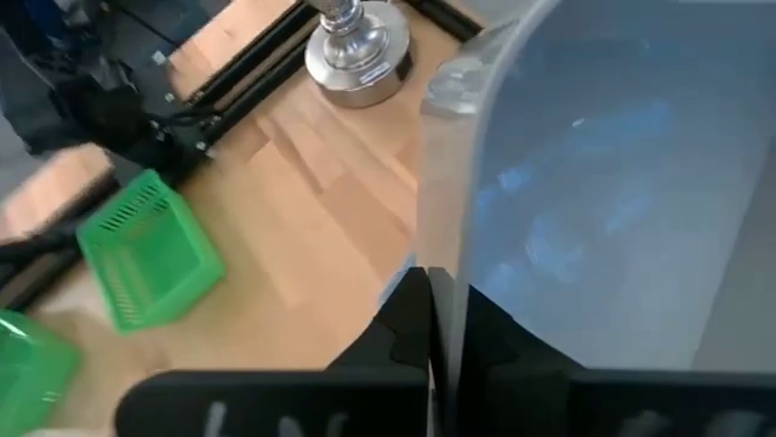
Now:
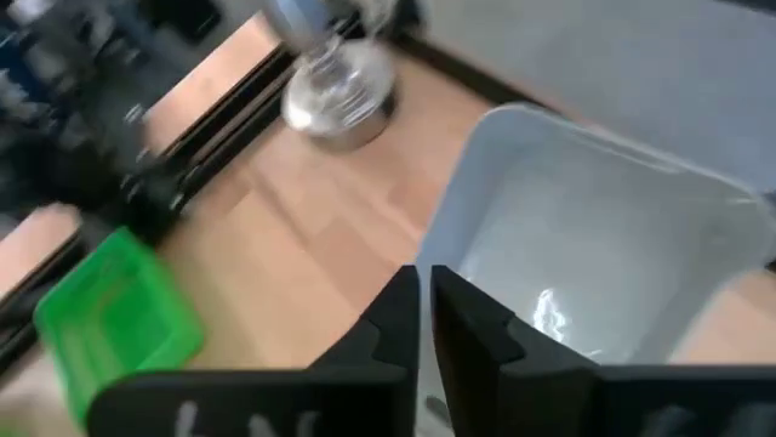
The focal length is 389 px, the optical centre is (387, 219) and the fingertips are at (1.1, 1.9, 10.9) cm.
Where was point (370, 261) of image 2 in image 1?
[377, 214]
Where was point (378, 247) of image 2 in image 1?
[385, 201]
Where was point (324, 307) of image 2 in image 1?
[336, 252]
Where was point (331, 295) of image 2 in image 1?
[342, 242]
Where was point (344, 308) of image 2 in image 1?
[354, 254]
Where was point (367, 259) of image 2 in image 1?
[375, 211]
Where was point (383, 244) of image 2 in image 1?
[389, 199]
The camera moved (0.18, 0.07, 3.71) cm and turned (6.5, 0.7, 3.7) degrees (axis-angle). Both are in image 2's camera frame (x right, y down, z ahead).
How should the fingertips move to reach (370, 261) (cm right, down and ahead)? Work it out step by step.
Same point in image 1: (377, 214)
Lens distortion: small
With the camera's turn undone = (377, 214) rotated by (-6.5, -0.7, -3.7) degrees = (373, 259)
Shift in x = 373 − 370 = 3 px, too small to triangulate
Depth ≈ 36.8 cm
Right of the camera = (x − centre x) × depth ÷ focal length = (370 − 387) × 36.8 ÷ 389 = -1.6 cm
Down from the camera = (y − centre y) × depth ÷ focal length = (261 − 219) × 36.8 ÷ 389 = 4.0 cm
Offset = (right, down, depth) − fingertips = (-1.6, 4.0, 36.8) − (1.1, 1.9, 10.9) = (-2.7, 2.1, 25.9) cm
Between the fingers? no
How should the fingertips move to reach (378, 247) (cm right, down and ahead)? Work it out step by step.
Same point in image 1: (385, 201)
Lens distortion: small
With the camera's turn undone = (385, 201) rotated by (-6.5, -0.7, -3.7) degrees = (381, 245)
Shift in x = 381 − 378 = 3 px, too small to triangulate
Depth ≈ 37.2 cm
Right of the camera = (x − centre x) × depth ÷ focal length = (378 − 387) × 37.2 ÷ 389 = -0.9 cm
Down from the camera = (y − centre y) × depth ÷ focal length = (247 − 219) × 37.2 ÷ 389 = 2.7 cm
Offset = (right, down, depth) − fingertips = (-0.9, 2.7, 37.2) − (1.1, 1.9, 10.9) = (-2.0, 0.8, 26.3) cm
Between the fingers? no
